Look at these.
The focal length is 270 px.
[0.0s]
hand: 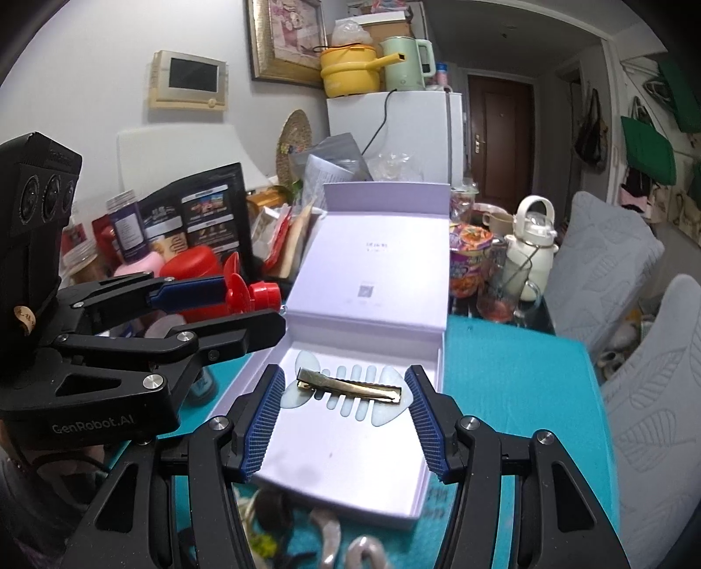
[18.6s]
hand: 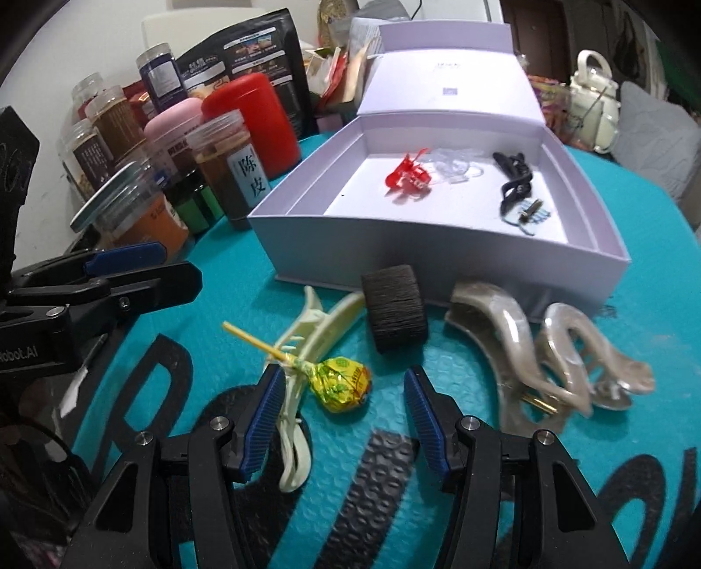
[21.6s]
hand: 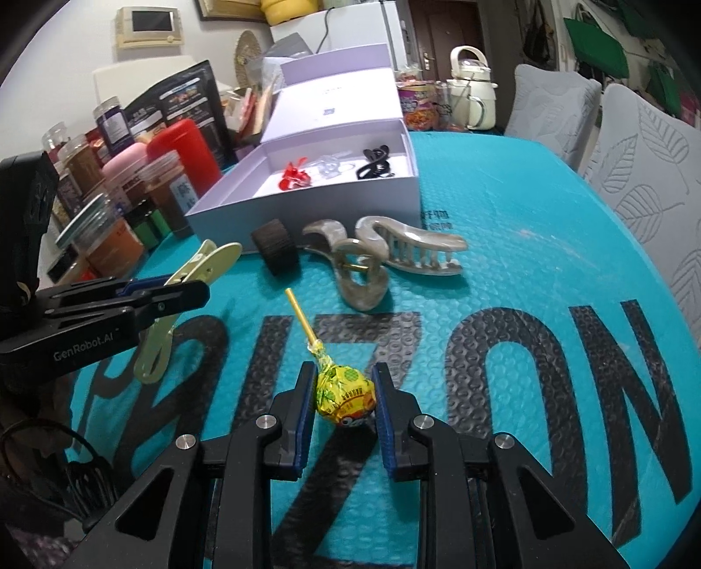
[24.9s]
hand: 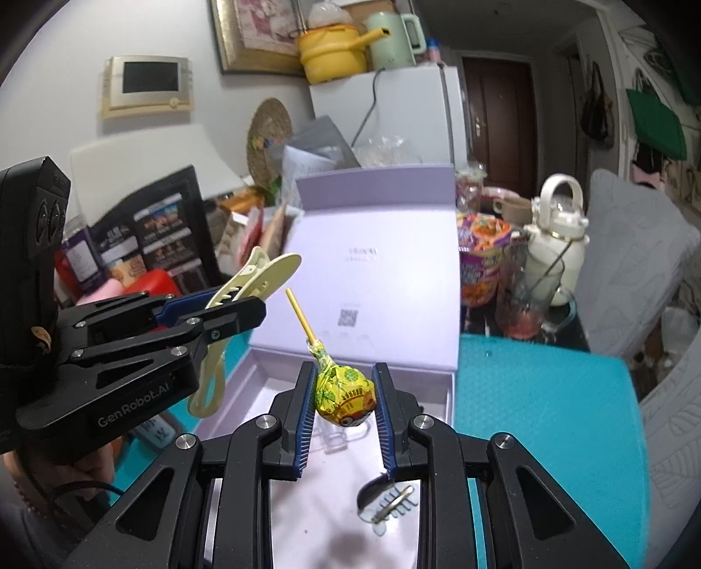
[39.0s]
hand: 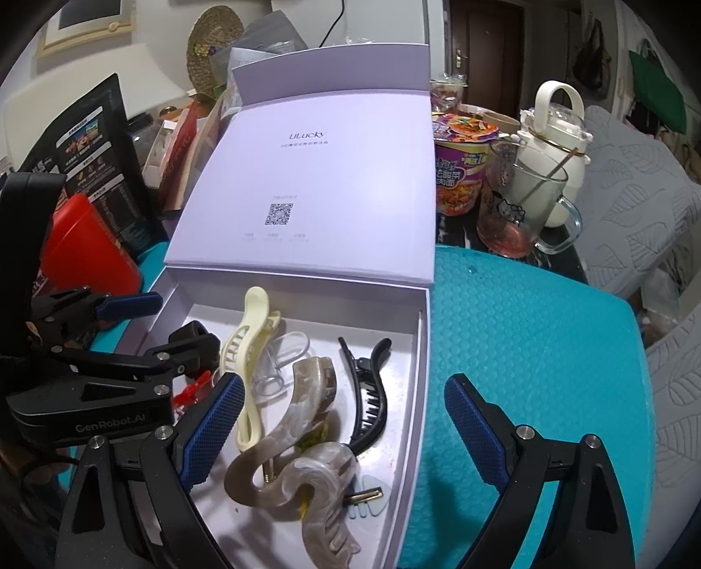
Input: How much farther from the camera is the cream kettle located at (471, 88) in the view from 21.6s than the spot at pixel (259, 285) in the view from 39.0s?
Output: 16.3 cm
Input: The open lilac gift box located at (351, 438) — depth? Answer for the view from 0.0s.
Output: 26.6 cm
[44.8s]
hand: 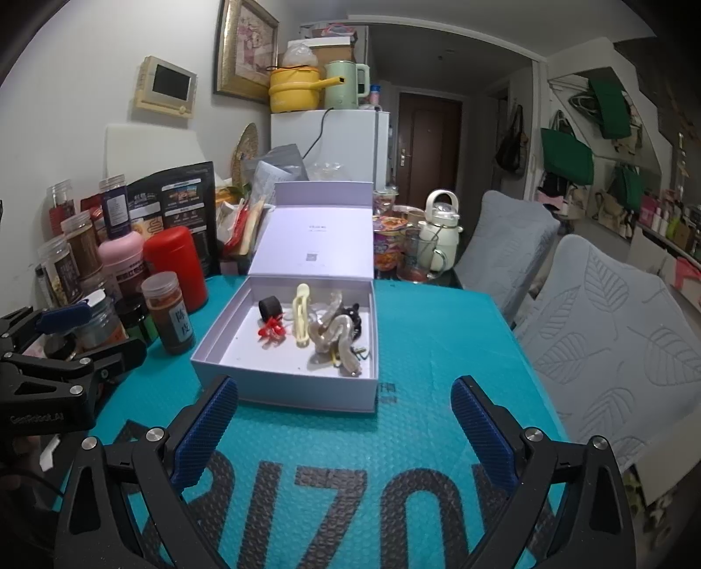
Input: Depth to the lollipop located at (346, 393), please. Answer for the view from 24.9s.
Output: 9.9 cm
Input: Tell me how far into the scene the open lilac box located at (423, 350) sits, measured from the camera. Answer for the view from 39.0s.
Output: 14.5 cm
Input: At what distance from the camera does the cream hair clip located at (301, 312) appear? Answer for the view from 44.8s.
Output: 41.3 cm
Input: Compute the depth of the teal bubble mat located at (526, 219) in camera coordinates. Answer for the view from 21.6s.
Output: 20.9 cm
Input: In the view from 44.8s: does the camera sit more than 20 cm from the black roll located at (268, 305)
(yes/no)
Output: yes
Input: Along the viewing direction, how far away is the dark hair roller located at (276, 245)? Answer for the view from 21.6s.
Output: 19.6 cm
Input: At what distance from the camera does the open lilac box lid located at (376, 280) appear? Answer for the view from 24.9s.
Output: 28.8 cm
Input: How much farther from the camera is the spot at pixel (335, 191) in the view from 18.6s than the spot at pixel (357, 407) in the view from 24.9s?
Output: 15.0 cm
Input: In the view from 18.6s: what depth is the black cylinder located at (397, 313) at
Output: 11.3 cm
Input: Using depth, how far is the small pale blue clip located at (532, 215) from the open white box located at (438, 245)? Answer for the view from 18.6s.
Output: 12.9 cm
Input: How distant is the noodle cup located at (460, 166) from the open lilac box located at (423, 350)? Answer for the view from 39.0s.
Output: 20.9 cm
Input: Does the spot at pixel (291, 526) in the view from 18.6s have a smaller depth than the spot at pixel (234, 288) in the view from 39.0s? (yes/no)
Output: yes
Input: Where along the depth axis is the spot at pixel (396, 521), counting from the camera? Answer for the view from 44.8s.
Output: 18.2 cm
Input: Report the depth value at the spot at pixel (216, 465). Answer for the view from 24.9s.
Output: 6.0 cm
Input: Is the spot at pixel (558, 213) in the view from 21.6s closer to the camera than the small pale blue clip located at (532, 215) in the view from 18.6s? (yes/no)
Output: no
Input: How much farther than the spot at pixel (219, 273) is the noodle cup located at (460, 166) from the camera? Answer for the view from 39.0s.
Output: 5.0 cm
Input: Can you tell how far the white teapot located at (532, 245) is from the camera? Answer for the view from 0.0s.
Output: 37.8 cm
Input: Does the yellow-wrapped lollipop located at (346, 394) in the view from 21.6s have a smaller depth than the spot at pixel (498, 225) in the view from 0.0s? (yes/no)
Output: yes
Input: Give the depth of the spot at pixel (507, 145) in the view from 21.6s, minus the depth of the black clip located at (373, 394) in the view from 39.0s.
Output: 15.6 cm
